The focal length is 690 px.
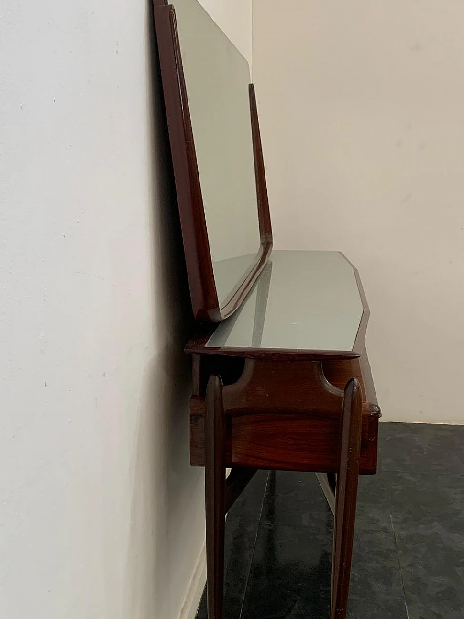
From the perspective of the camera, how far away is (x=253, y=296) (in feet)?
5.56

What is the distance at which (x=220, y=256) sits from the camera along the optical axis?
147 cm

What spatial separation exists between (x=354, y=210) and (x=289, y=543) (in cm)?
138

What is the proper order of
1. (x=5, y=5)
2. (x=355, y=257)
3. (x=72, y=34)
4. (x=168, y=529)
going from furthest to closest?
(x=355, y=257)
(x=168, y=529)
(x=72, y=34)
(x=5, y=5)

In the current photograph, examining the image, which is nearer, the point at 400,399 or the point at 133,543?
the point at 133,543

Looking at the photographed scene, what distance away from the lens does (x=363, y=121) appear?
2.71m

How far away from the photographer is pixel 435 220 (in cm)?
274

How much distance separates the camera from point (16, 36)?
0.68 metres

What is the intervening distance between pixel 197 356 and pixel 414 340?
1.73m

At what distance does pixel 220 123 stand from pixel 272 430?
764mm

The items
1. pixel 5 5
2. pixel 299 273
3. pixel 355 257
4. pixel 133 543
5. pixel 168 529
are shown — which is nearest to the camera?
pixel 5 5

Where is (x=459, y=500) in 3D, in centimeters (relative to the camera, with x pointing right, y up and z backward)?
(76, -63, -223)

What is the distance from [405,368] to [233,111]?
1.44m

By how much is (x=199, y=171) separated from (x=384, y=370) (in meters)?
1.81

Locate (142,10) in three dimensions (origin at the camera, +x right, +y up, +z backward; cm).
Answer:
(-15, 49, -116)

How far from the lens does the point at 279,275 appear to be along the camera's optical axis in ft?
6.63

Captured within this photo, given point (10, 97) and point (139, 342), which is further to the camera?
point (139, 342)

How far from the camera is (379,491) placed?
90.7 inches

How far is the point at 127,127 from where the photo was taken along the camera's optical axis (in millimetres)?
1069

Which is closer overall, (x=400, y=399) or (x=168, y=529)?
(x=168, y=529)

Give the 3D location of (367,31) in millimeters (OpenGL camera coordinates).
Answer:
(518, 1059, -2657)

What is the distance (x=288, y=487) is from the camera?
233 centimetres

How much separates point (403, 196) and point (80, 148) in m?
2.08
